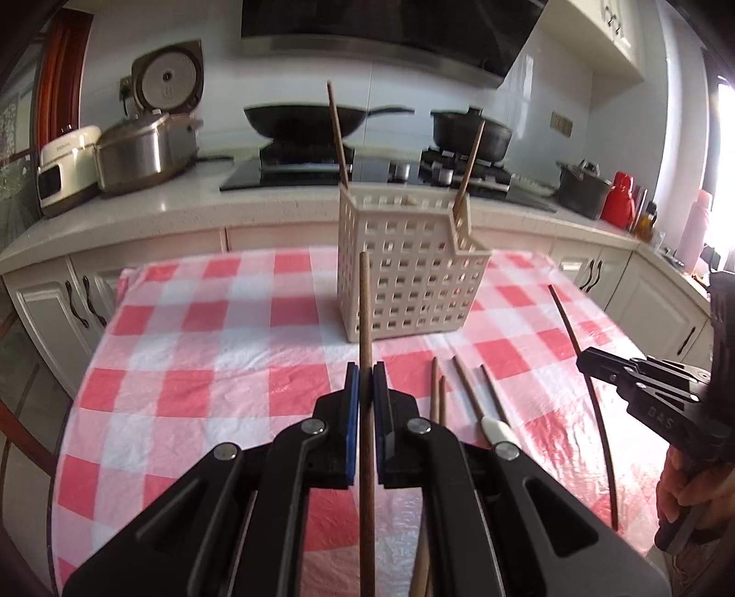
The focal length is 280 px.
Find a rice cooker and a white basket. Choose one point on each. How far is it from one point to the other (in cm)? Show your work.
Rice cooker: pixel (148, 152), depth ≈ 43.3 cm
White basket: pixel (409, 281), depth ≈ 26.2 cm
Difference across the image ≈ 62.5 cm
Depth difference = 43.3 − 26.2 = 17.1 cm
Straight-line distance = √(difference across the image² + depth difference²) = √(62.5² + 17.1²) = 64.8 cm
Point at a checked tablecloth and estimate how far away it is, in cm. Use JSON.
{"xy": [194, 396], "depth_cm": 21.6}
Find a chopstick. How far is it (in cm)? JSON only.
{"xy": [366, 322], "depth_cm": 14.8}
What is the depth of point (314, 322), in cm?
31.9
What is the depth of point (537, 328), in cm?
34.9
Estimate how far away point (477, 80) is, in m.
0.733
